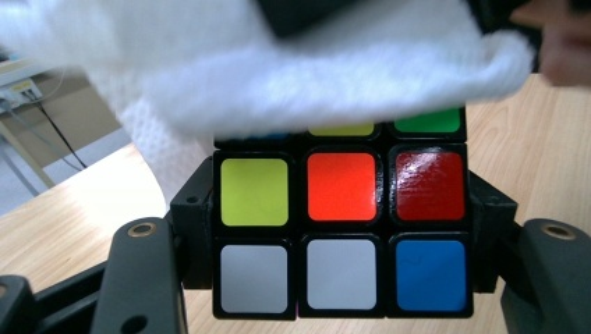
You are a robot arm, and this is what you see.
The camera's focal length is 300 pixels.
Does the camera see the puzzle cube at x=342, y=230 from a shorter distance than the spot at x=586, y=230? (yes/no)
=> Yes.
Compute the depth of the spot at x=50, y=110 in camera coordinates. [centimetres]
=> Its depth is about 128.2 centimetres.
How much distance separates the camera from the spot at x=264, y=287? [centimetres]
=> Around 7.3 centimetres.
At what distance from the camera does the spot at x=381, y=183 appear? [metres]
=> Maybe 0.075 metres.
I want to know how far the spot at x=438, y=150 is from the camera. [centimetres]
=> About 7.5 centimetres from the camera.
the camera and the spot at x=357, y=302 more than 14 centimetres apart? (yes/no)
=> No.
